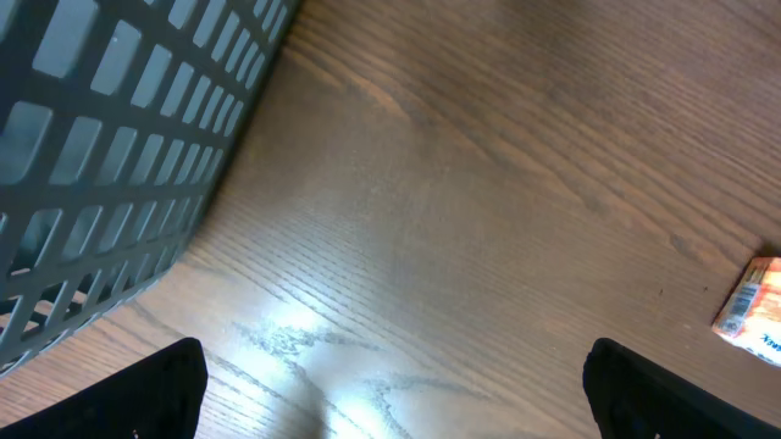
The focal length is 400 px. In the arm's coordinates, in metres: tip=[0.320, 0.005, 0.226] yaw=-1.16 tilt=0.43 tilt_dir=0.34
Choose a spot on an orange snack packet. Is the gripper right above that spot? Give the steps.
Orange snack packet: pixel (747, 324)
Spot straight below the gripper: (382, 252)
Error right in the image: about 0.288 m
Error up in the image: about -0.051 m
Image right, in the arm's axes = (cos(yaw), sin(yaw)) = (cos(-1.16), sin(-1.16)) = (0.399, -0.917)
Image up, in the arm's axes = (-sin(yaw), cos(yaw)) = (0.917, 0.399)
Move = error right * image right + error up * image up = 0.288 * (0.399, -0.917) + (-0.051) * (0.917, 0.399) = (0.068, -0.284) m
Goal = tip + move = (0.320, 0.005) + (0.068, -0.284) = (0.388, -0.279) m
Distance to move = sqrt(0.068^2 + (-0.284)^2) = 0.292 m
Lined up (within 0.02 m)? 0.292 >= 0.02, so no
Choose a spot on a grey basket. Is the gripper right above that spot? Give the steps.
Grey basket: pixel (134, 73)
Spot straight below the gripper: (382, 252)
Error right in the image: about -0.097 m
Error up in the image: about 0.087 m
Image right, in the arm's axes = (cos(yaw), sin(yaw)) = (cos(-1.16), sin(-1.16)) = (0.399, -0.917)
Image up, in the arm's axes = (-sin(yaw), cos(yaw)) = (0.917, 0.399)
Move = error right * image right + error up * image up = -0.097 * (0.399, -0.917) + 0.087 * (0.917, 0.399) = (0.041, 0.124) m
Goal = tip + move = (0.320, 0.005) + (0.041, 0.124) = (0.361, 0.129) m
Distance to move = sqrt(0.041^2 + 0.124^2) = 0.131 m
Lined up (within 0.02 m)? 0.131 >= 0.02, so no
